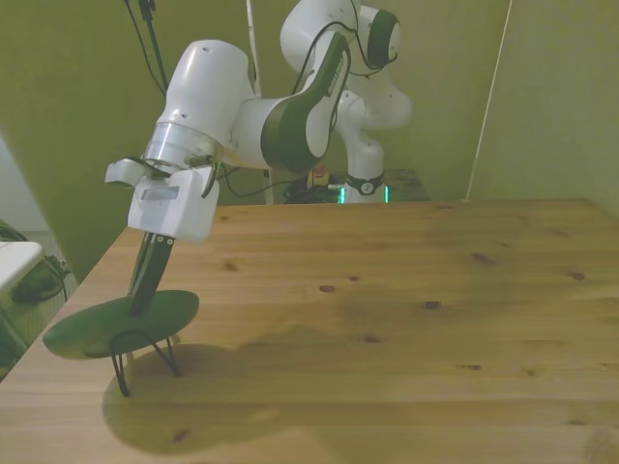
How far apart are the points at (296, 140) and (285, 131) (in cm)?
1.7
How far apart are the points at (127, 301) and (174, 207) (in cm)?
14.0
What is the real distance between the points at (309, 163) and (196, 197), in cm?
16.7
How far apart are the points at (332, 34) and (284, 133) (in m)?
0.21
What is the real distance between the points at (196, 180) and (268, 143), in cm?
12.7
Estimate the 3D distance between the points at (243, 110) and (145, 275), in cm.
24.2
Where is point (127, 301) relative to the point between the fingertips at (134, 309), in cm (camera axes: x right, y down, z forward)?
-0.7, -1.1, -0.3
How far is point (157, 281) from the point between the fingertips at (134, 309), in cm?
4.3
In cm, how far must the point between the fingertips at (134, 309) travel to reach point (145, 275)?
4.6
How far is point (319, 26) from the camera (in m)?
0.56
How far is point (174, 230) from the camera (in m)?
0.37
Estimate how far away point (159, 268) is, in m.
0.44
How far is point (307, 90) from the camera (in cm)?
50.2
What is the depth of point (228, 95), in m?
0.45
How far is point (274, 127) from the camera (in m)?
0.46
